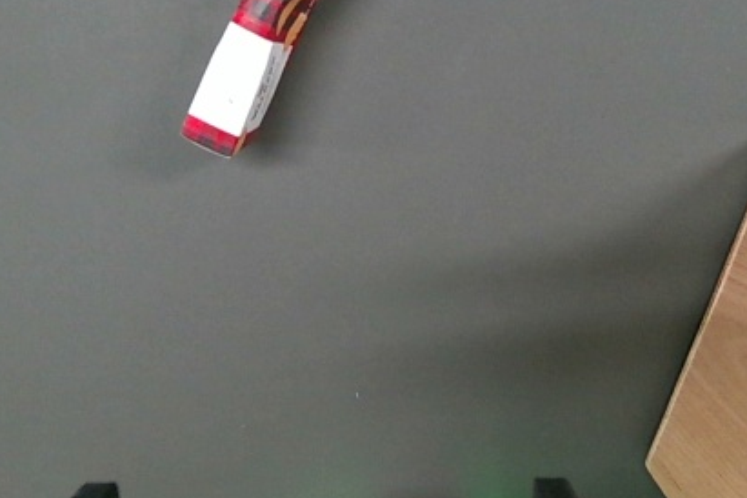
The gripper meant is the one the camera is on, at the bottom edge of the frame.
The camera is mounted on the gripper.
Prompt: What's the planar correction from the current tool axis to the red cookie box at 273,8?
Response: left by 5.6 cm, then up by 17.1 cm

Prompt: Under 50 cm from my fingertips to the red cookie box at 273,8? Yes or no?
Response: yes

